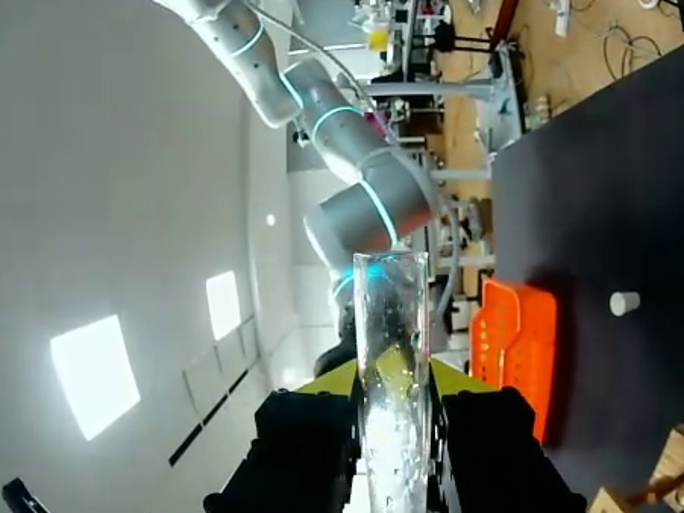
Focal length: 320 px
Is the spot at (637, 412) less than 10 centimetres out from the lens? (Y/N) N
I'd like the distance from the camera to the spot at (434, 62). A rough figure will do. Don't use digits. four hundred nineteen centimetres
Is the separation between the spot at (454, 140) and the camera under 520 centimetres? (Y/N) Y
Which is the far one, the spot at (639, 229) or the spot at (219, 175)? the spot at (219, 175)
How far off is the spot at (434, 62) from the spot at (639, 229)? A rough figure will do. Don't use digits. five hundred ten centimetres
